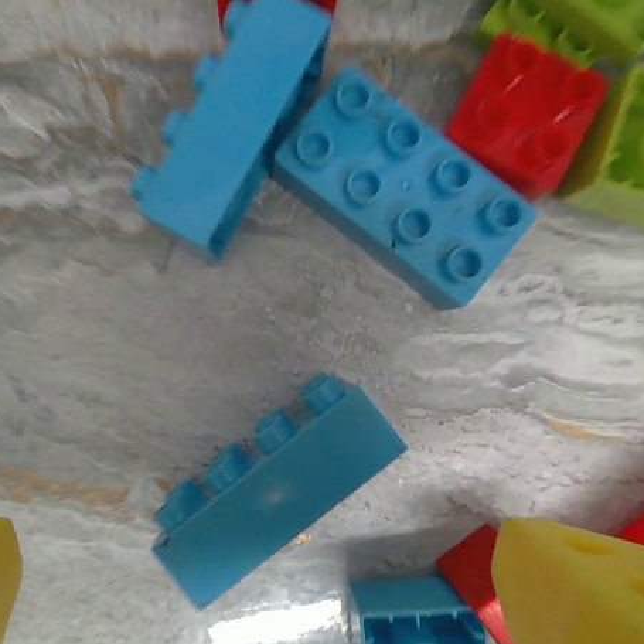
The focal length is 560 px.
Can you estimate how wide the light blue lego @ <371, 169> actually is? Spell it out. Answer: thirty-five millimetres
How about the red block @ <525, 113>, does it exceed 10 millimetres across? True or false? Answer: true
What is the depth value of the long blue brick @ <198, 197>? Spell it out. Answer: one hundred thirty-three millimetres
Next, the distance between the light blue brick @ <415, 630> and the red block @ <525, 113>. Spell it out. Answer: one hundred thirty-six millimetres
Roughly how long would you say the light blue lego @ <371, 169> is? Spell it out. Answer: sixty-three millimetres
